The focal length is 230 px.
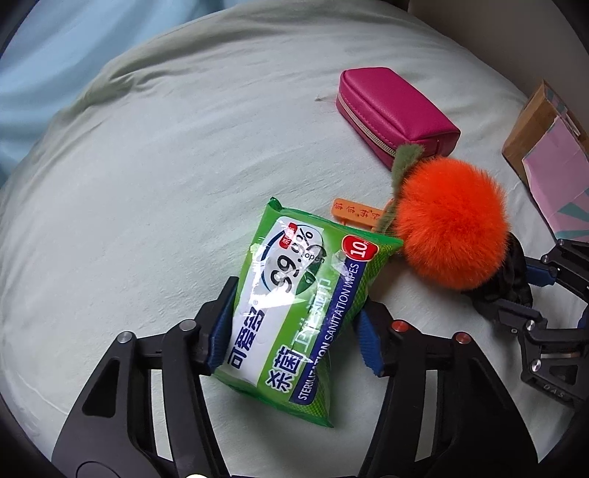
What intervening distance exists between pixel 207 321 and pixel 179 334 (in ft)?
0.042

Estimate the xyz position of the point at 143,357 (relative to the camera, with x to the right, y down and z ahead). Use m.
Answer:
(-0.057, 0.050, 0.060)

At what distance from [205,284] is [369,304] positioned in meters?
0.086

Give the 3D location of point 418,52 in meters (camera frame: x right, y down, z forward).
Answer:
(0.218, -0.307, 0.264)

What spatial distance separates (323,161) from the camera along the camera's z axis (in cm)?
15.3

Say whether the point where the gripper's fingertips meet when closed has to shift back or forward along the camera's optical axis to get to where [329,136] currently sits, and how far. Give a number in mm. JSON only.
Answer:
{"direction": "forward", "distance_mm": 33}

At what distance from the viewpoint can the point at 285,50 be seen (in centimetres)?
23.4

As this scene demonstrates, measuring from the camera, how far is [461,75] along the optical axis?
0.805 feet

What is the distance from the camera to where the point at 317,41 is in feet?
0.813

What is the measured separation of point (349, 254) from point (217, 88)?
0.215 meters

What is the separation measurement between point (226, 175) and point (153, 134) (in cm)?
10.2

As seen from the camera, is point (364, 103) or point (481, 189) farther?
point (364, 103)

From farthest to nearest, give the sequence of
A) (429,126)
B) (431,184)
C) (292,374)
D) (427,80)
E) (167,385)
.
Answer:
(427,80), (429,126), (431,184), (292,374), (167,385)

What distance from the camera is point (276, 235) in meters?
0.098

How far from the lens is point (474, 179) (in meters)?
0.082

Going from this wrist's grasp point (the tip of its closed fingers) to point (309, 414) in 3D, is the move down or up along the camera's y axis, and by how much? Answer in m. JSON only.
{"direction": "down", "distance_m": 0.037}

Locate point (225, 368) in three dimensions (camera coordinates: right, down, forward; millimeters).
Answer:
(-27, 56, 73)

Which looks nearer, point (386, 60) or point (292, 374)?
point (292, 374)

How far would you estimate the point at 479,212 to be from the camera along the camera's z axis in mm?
75

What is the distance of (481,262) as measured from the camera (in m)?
0.074

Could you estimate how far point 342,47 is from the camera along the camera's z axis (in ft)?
0.792

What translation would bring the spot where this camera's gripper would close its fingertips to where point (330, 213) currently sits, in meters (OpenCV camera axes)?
(0.022, -0.042, 0.005)

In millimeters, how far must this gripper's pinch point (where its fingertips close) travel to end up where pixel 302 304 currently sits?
49

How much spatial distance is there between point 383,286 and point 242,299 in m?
0.078

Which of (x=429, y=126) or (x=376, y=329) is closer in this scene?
(x=376, y=329)

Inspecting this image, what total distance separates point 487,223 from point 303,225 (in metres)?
0.086

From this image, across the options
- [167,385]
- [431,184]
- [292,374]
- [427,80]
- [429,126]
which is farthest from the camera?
[427,80]
